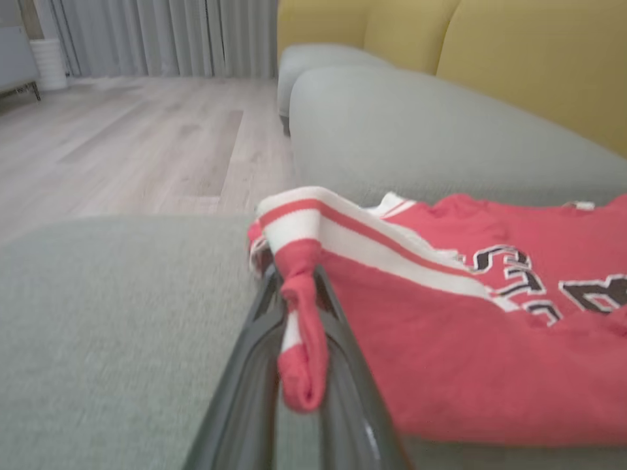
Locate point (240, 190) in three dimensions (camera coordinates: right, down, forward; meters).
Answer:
(-0.263, -0.157, 1.131)

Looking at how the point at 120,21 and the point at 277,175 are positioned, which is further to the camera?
the point at 120,21

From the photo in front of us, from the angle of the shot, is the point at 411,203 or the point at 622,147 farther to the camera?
the point at 622,147

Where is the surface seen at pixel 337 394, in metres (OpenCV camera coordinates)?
(0.005, 0.032, 0.063)

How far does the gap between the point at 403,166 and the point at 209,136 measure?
4.533 feet

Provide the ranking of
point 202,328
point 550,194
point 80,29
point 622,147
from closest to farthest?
point 202,328, point 550,194, point 622,147, point 80,29

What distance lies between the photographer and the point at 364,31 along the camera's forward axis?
2348mm

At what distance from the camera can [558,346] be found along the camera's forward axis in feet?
0.489

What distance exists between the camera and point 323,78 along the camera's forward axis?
3.501ft

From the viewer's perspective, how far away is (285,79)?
5.181 feet

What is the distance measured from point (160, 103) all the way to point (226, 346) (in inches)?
95.82

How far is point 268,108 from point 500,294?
217.0cm

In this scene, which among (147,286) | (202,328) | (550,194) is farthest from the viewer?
(550,194)

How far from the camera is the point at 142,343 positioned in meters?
0.164

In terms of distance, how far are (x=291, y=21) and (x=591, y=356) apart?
287.1cm

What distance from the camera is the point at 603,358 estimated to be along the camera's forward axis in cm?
14.8

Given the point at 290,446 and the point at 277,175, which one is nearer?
the point at 290,446

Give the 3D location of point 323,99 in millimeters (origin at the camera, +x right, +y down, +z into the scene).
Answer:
(25, -355, 851)

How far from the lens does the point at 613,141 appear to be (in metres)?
0.652

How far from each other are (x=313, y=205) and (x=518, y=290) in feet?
0.520

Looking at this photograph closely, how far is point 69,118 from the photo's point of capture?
1785 mm

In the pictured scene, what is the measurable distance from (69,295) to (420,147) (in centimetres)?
48.9

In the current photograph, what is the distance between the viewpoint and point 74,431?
4.85 inches
